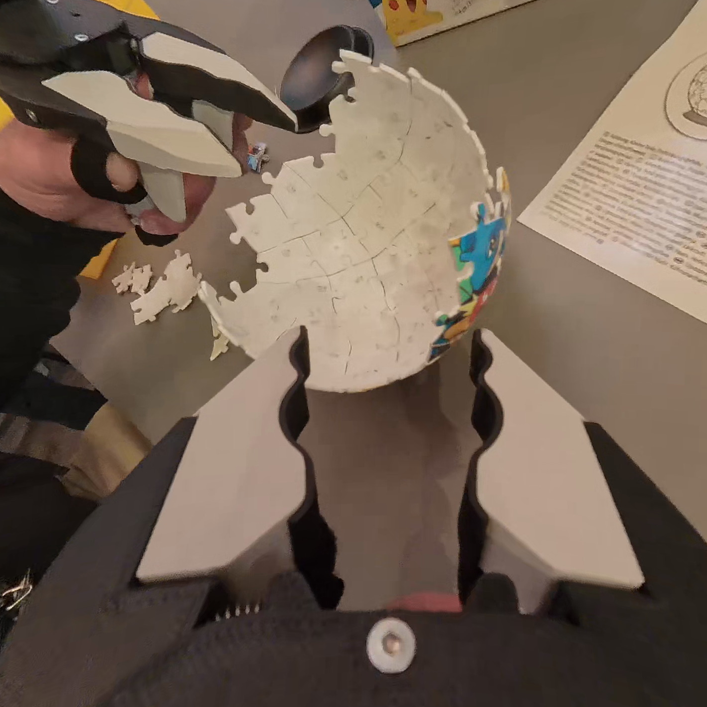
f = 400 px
I need to know which is nearer the camera, pixel 96,401 or pixel 665,45.
pixel 665,45

how far is it pixel 1,93 to pixel 677,327
In millimetres, please. Just the number.
305

How far does pixel 597,434 lie from the point of view of this shot? In millimetres, please. Just the number.
83

How far does the camera sit from pixel 677,327? In millimetres, please. Just the number.
147

Can you tell if pixel 169,19 is more than 900 mm away from the camera? True or false?
False

Please give distance of pixel 169,19 from pixel 665,45. In millimetres, please. Just the number.
640

Out of pixel 1,93 and pixel 176,226, which is closer in?
pixel 1,93

